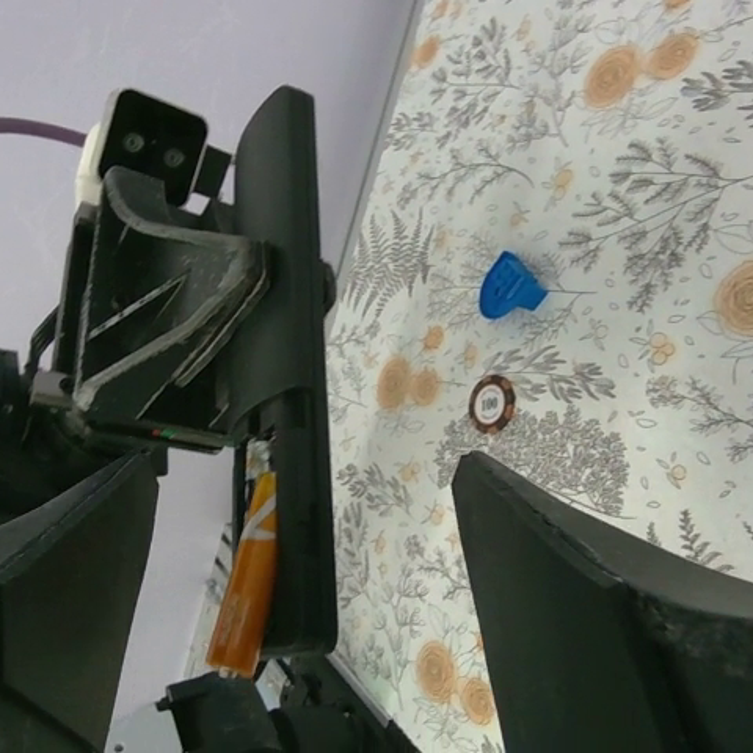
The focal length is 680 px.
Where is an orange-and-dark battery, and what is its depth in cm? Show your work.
Position in the image: (248, 600)
Opposite edges: (229, 672), (274, 478)
Span in the image = sqrt((274 - 229)^2 + (672 - 478)^2) = 199 px
Actual span ≈ 4.0 cm
Depth = focal length * actual span / span in the image = 680 * 4.0 / 199 = 13.7 cm
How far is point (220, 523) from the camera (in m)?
0.784
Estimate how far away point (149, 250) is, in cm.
22.5
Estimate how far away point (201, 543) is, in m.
0.779
